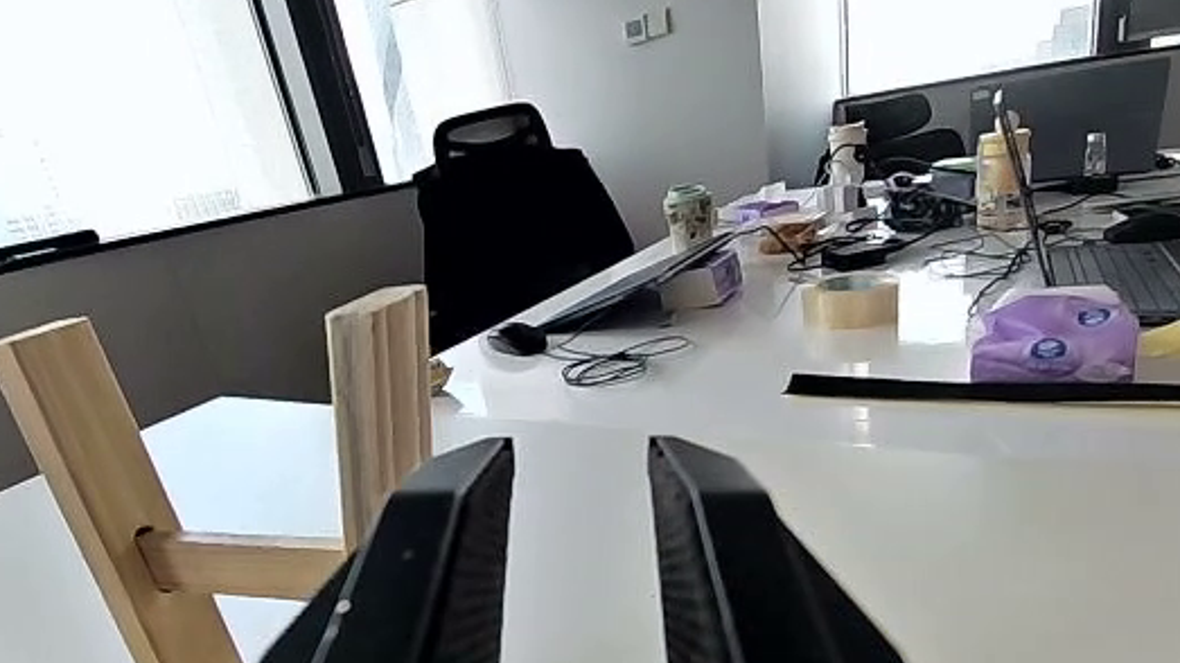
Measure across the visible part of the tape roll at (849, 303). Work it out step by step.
Real span ~ 10.0 cm
Opposite edges: (802, 302), (896, 302)
Apparent span = 896 - 802 = 94 px
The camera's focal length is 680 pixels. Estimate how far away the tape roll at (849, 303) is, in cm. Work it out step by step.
Depth = focal length * real span / apparent span = 680 * 10.0 / 94 = 72.3 cm
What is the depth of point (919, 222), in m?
1.087
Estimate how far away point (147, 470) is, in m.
0.267
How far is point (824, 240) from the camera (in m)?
1.105
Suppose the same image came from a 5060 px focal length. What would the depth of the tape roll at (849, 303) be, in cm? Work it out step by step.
Depth = focal length * real span / apparent span = 5060 * 10.0 / 94 = 538.3 cm
